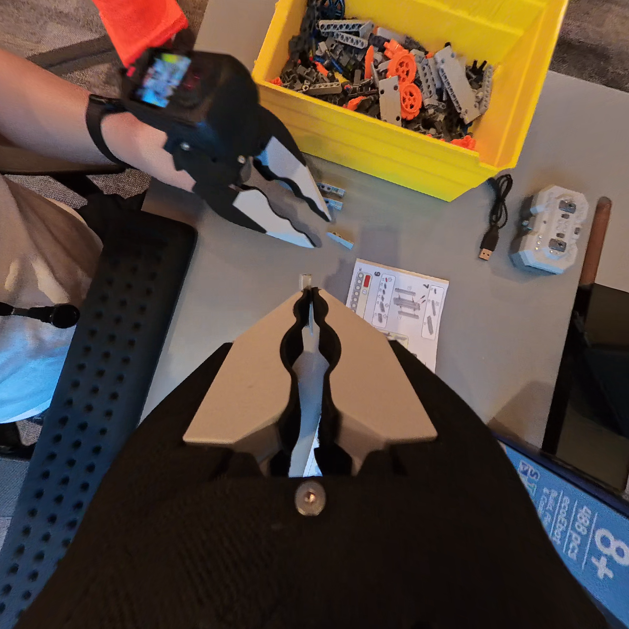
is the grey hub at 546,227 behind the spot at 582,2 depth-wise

no

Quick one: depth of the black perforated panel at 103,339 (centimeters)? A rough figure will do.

31 centimetres

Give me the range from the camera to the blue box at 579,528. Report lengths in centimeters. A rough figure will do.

20 centimetres

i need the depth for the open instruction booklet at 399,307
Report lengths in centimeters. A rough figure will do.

34 centimetres

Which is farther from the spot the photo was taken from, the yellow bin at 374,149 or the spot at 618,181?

the spot at 618,181

